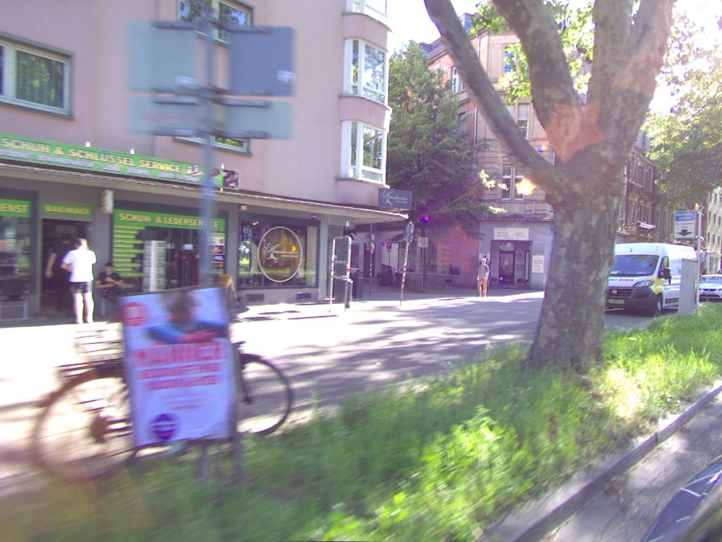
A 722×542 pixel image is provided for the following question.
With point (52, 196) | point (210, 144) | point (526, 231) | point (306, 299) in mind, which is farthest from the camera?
point (526, 231)

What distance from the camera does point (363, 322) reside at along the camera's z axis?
1119 cm

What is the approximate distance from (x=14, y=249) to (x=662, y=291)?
18.5m

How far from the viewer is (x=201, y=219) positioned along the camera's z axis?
12.3 m

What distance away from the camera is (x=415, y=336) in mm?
9536

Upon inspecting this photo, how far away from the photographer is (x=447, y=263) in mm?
31058

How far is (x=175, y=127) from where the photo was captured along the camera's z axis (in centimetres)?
264

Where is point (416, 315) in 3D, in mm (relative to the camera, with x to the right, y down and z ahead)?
(1567, 1214, 12808)

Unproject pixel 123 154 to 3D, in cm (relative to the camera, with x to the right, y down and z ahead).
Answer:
(-559, -263, 1024)

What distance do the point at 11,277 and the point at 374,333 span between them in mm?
7839

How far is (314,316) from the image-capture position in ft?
38.2

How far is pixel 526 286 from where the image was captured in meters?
27.7

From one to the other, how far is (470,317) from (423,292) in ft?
33.7

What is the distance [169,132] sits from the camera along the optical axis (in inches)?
103

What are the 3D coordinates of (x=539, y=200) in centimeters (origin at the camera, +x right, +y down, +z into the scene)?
(1068, -407, 2756)

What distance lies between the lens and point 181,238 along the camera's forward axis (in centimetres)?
1290

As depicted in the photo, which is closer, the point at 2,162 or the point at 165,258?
the point at 2,162

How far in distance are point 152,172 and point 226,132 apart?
9146 mm

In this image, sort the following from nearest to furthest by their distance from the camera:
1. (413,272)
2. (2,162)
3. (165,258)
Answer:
(2,162)
(165,258)
(413,272)

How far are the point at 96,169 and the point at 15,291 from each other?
3054mm

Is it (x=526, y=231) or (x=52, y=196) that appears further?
(x=526, y=231)

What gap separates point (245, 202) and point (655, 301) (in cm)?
1310

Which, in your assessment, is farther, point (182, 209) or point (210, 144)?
point (182, 209)
